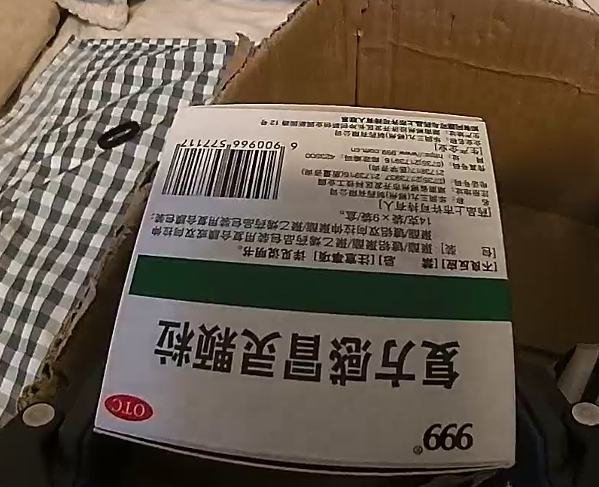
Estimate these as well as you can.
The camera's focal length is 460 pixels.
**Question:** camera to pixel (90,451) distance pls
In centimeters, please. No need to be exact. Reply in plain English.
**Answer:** Depth: 7 cm.

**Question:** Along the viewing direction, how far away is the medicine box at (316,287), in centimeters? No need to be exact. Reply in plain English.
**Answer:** Around 8 cm.

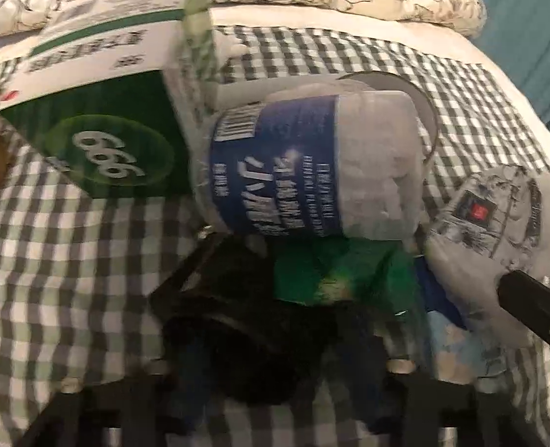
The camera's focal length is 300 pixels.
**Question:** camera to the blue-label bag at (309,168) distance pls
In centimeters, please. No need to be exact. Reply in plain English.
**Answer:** Depth: 10 cm.

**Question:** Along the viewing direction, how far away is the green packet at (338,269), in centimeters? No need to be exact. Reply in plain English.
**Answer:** Around 12 cm.

